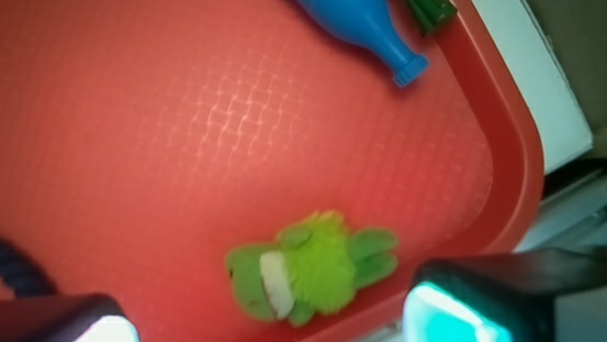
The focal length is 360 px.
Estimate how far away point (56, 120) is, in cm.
19.0
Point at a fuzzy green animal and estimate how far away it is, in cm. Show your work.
Pixel: (303, 275)
Endpoints: (238, 301), (392, 234)
Size in the image = √((392 − 238)² + (301 − 234)²) = 168 px
Real size ≈ 7.4 cm
Distance = focal length × real size ÷ size in the image = 360 × 7.4 ÷ 168 = 15.9 cm
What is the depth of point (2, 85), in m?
0.191
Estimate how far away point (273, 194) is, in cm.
18.6
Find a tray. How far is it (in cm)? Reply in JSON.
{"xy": [147, 110], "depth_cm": 18.8}
